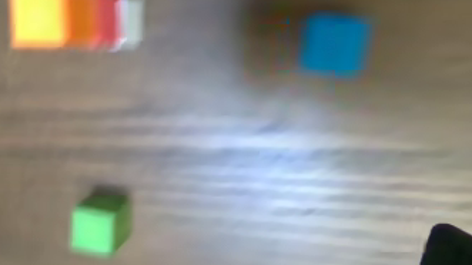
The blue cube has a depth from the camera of 0.211 metres.
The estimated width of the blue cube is 0.029 metres.
